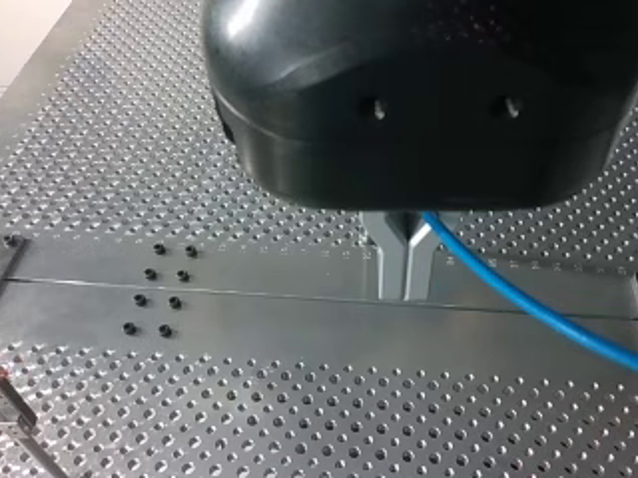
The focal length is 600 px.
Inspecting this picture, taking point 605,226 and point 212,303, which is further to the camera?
point 605,226

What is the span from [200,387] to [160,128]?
0.34 m

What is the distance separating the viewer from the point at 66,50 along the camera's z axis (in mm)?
829

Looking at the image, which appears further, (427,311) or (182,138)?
(182,138)

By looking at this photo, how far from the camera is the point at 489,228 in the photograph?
1.956 feet

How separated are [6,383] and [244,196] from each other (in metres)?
0.34

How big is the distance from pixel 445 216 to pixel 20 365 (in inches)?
15.94

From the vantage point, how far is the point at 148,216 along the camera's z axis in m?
0.62

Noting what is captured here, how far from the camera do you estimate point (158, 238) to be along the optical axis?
1.972 feet

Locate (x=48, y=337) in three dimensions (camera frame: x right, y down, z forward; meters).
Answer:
(-0.228, 0.084, 0.528)

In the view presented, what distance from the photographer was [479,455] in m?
0.44

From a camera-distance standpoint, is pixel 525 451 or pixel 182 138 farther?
pixel 182 138

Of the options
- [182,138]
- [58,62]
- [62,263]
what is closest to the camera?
[62,263]

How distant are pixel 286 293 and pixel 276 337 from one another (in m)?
0.05

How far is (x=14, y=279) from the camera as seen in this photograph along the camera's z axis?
571 mm

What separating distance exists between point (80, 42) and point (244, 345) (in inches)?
21.34

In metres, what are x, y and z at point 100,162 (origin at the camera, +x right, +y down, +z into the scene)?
(-0.235, -0.083, 0.678)

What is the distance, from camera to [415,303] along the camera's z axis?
21.10 inches

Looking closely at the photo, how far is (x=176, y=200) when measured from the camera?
635mm

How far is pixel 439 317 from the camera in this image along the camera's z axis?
52.6cm

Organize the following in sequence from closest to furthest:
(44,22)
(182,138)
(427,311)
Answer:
(427,311)
(182,138)
(44,22)

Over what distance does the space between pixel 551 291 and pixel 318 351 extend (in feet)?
0.72

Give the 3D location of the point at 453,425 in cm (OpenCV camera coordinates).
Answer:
(10.4, 14.4, 45.9)
